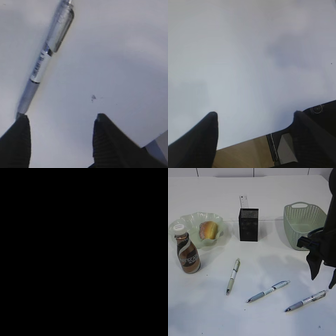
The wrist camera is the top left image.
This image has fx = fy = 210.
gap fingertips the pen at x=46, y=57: 0.10 meters
